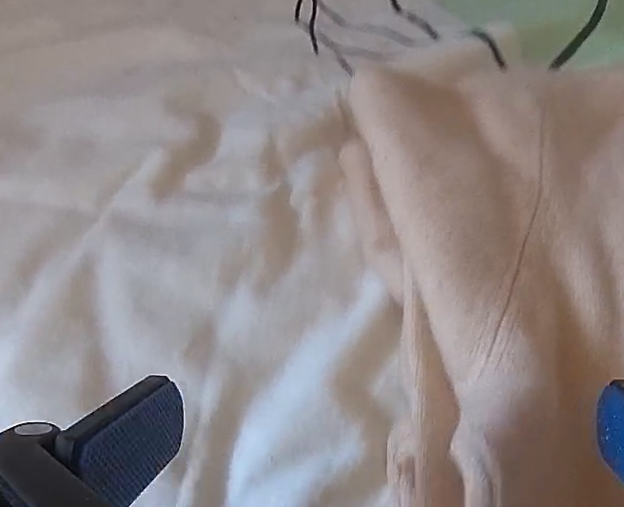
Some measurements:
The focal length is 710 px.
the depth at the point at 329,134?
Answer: 0.272 m
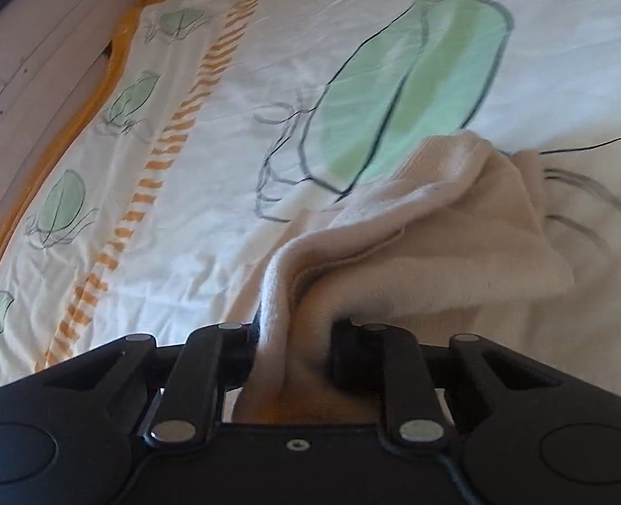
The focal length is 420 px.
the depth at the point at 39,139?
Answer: 0.858 m
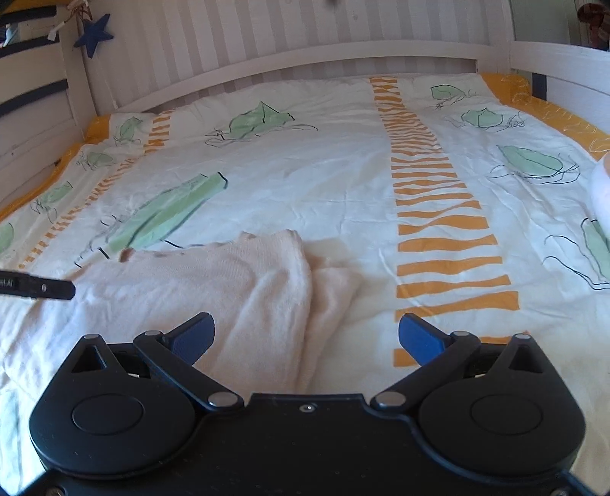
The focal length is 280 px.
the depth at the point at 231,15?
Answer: 0.807 m
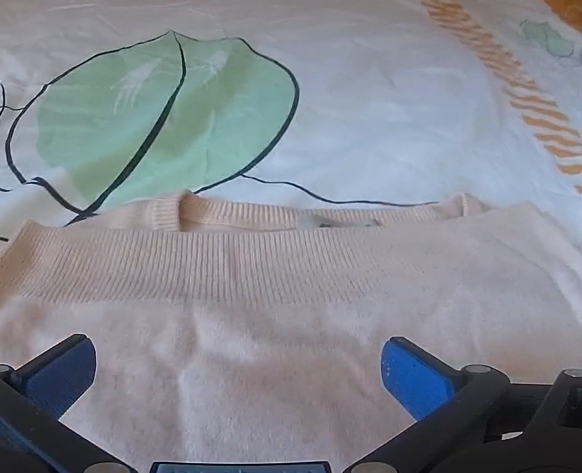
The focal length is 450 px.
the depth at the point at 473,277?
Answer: 0.242 m
